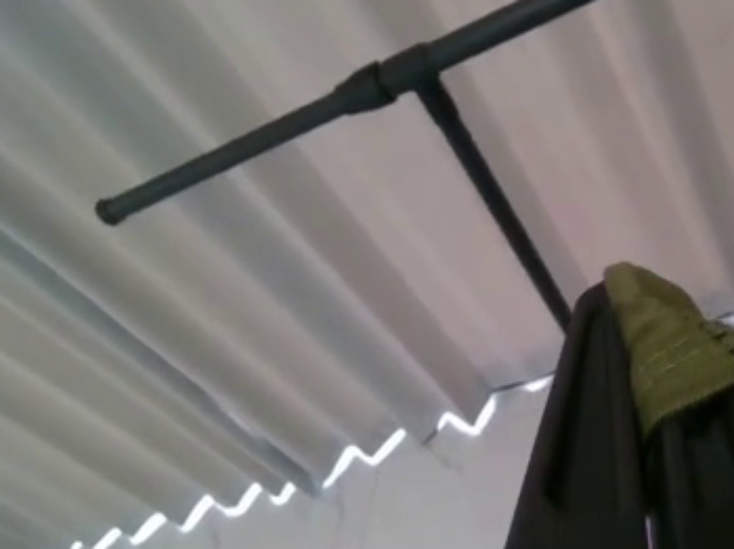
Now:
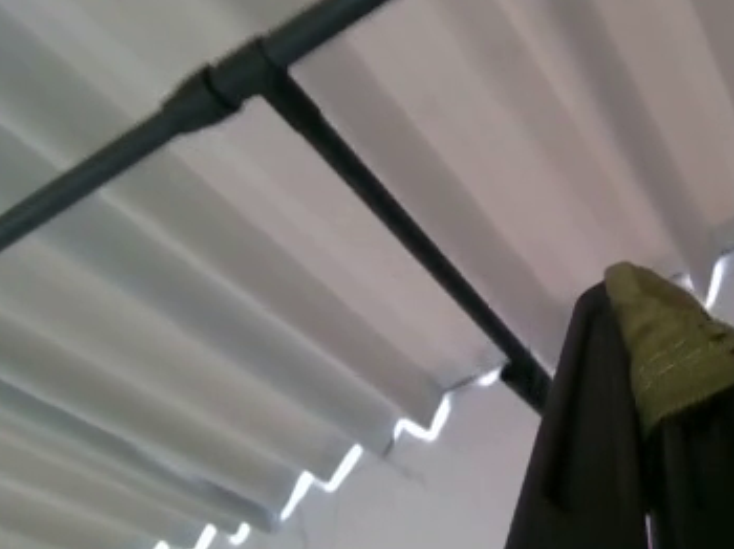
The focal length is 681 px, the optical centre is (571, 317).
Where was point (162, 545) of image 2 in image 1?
[208, 498]
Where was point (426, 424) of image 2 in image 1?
[471, 419]
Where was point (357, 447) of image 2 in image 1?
[401, 430]
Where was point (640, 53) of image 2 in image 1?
[724, 101]
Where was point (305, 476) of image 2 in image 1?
[351, 449]
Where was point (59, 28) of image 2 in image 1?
[222, 17]
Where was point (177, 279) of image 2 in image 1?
[273, 249]
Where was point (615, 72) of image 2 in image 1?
[698, 115]
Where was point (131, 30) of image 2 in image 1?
[280, 25]
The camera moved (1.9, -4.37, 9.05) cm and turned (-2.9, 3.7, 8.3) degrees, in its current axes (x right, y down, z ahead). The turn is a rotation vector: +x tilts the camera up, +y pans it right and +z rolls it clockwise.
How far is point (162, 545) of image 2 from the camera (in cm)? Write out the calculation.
Match in image 1: (208, 498)
Lens distortion: too large to triangulate
Estimated depth ≈ 190.5 cm
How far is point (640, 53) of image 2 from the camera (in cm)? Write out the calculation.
Match in image 1: (724, 101)
Lens distortion: small
With the camera's turn undone = (724, 101) rotated by (2.9, -3.7, -8.3) degrees = (646, 48)
Shift in x = 646 - 640 = 6 px, too small to triangulate
Estimated depth ≈ 125.0 cm
